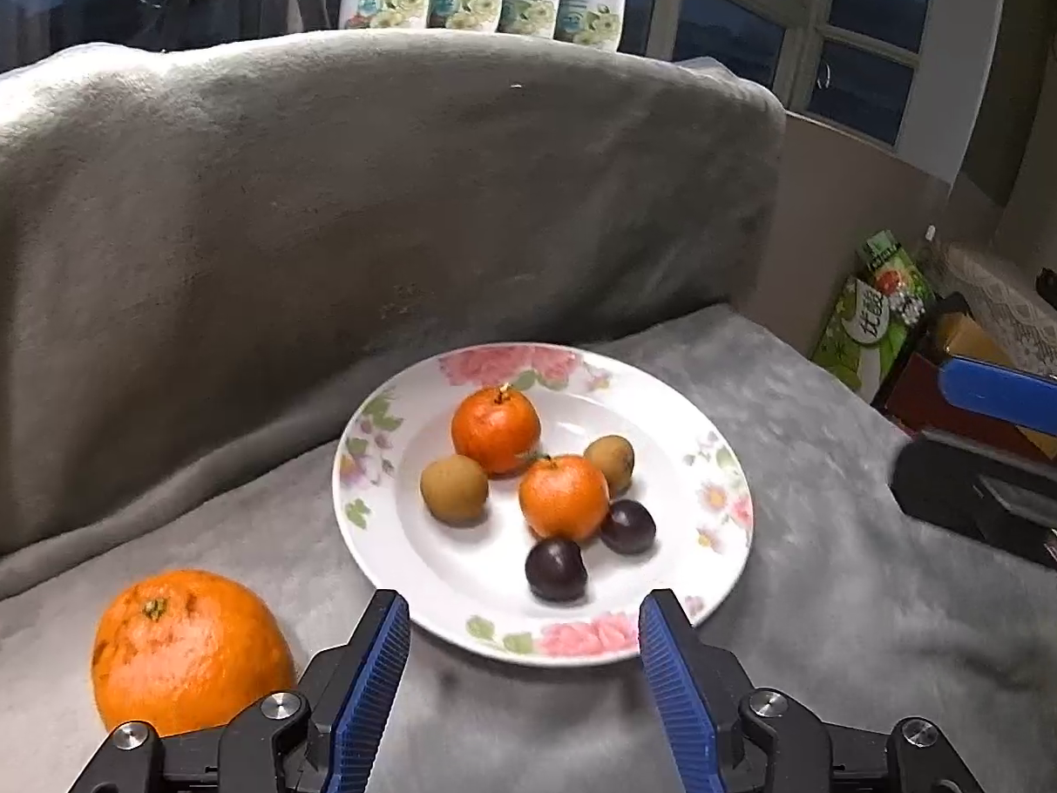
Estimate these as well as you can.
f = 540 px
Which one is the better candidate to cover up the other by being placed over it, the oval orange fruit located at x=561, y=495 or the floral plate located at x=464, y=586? the floral plate
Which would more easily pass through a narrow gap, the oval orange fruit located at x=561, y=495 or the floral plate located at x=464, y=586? the oval orange fruit
